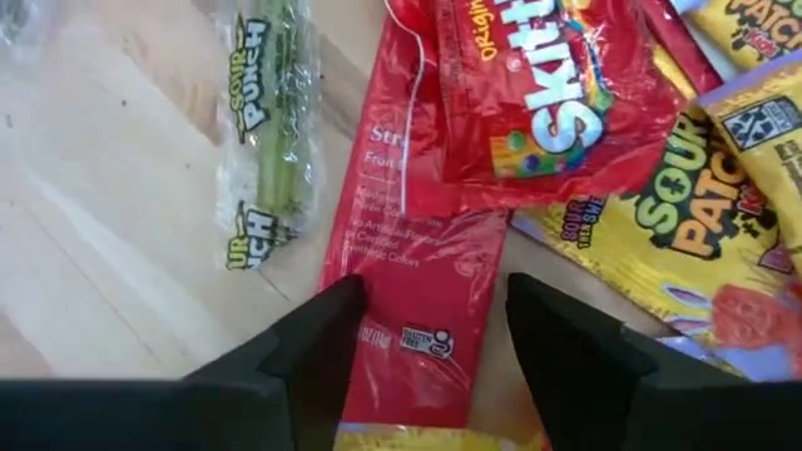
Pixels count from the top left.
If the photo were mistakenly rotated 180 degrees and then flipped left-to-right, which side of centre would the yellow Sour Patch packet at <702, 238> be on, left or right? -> Right.
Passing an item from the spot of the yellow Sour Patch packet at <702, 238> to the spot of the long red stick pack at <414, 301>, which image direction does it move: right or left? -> Left.
